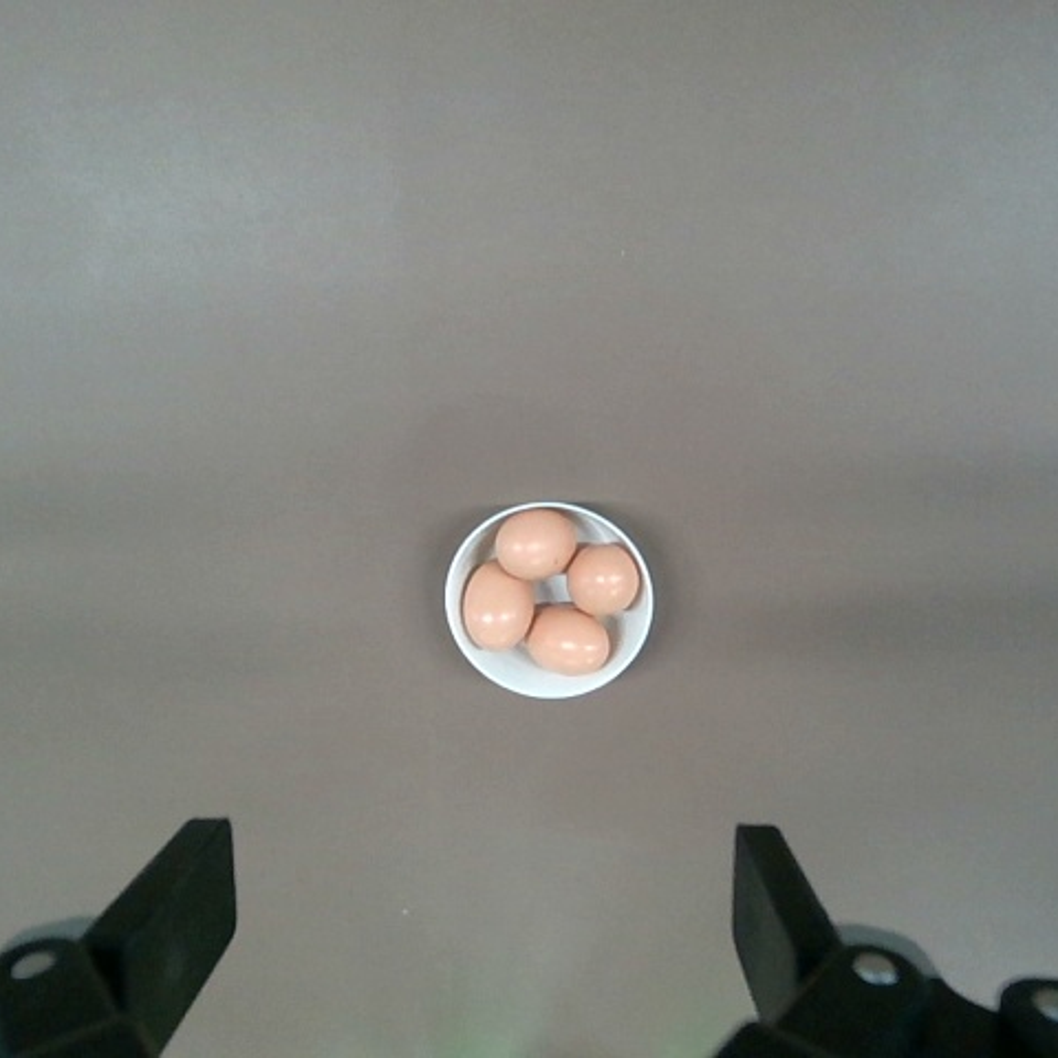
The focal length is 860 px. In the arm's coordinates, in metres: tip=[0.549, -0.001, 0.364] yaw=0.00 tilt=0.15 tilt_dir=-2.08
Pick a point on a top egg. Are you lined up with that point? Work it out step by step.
Top egg: at (534, 545)
Where the gripper would land: (566, 484)
Error right in the picture ≈ -0.016 m
Error up in the picture ≈ -0.024 m
Picture right, in the arm's axes = (cos(yaw), sin(yaw)) = (cos(0.00), sin(0.00)) = (1.000, 0.000)
Picture up, in the arm's axes = (-sin(yaw), cos(yaw)) = (0.000, 1.000)
Move = error right · picture right + error up · picture up = -0.016 · (1.000, 0.000) + (-0.024) · (0.000, 1.000) = (-0.016, -0.024) m
New position = tip + move = (0.549, -0.001) + (-0.016, -0.024) = (0.533, -0.025) m
Distance to move = √((-0.016)² + (-0.024)²) = 0.029 m
Lined up (within 0.02 m)? 0.029 ≥ 0.02, so no
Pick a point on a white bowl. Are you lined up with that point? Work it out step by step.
White bowl: at (510, 671)
Where the gripper would land: (566, 484)
Error right in the picture ≈ -0.033 m
Error up in the picture ≈ -0.105 m
Picture right, in the arm's axes = (cos(yaw), sin(yaw)) = (cos(0.00), sin(0.00)) = (1.000, 0.000)
Picture up, in the arm's axes = (-sin(yaw), cos(yaw)) = (0.000, 1.000)
Move = error right · picture right + error up · picture up = -0.033 · (1.000, 0.000) + (-0.105) · (0.000, 1.000) = (-0.033, -0.105) m
New position = tip + move = (0.549, -0.001) + (-0.033, -0.105) = (0.516, -0.106) m
Distance to move = √((-0.033)² + (-0.105)²) = 0.110 m
Lined up (within 0.02 m)? 0.110 ≥ 0.02, so no
